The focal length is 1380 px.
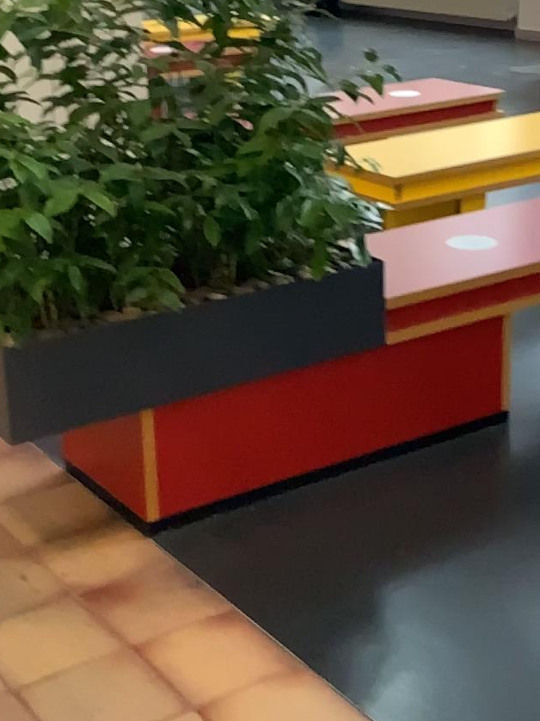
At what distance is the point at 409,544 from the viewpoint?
3.12 m

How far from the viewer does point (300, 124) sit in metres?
3.08

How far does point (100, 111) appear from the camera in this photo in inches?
118

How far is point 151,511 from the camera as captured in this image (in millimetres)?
3242

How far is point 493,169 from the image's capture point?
14.8 ft

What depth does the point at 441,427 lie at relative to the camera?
144 inches

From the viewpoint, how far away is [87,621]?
9.31 ft

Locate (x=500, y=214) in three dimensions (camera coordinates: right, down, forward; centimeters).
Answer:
(67, -43, 399)

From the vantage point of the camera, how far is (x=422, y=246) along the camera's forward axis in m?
3.66

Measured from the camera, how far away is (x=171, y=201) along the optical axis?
2982 millimetres
